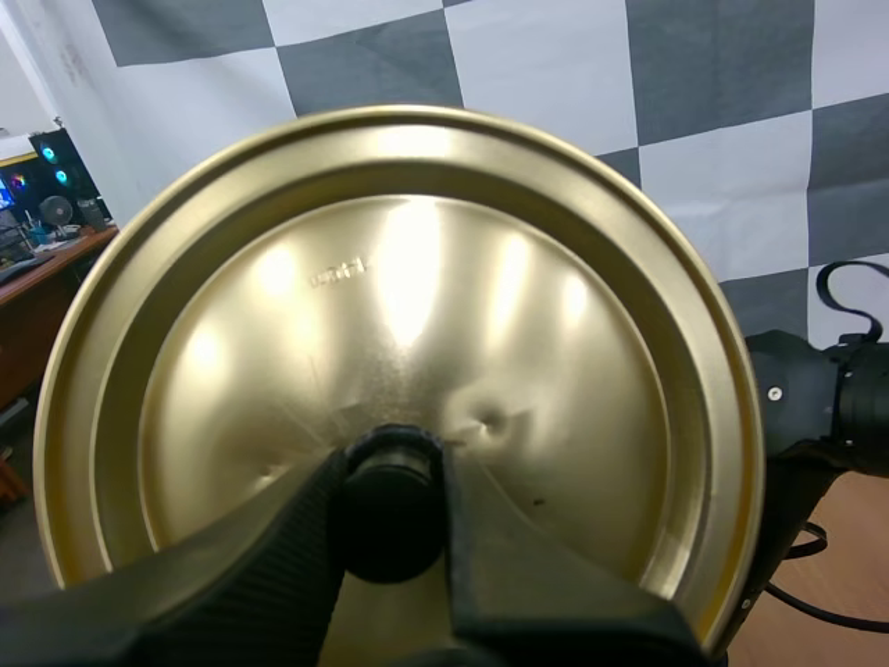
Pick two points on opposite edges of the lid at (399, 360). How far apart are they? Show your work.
Real span ≈ 18.3 cm
Opposite edges: (63, 328), (753, 395)
Span in the image = √((753 - 63)² + (395 - 328)²) = 693 px
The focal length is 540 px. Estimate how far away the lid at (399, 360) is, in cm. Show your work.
Depth = focal length × real span / span in the image = 540 × 18.3 / 693 = 14.3 cm
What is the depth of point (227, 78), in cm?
50.1
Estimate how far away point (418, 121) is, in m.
0.144
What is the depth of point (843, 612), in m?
0.476
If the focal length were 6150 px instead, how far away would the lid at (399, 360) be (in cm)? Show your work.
Depth = focal length × real span / span in the image = 6150 × 18.3 / 693 = 162.4 cm
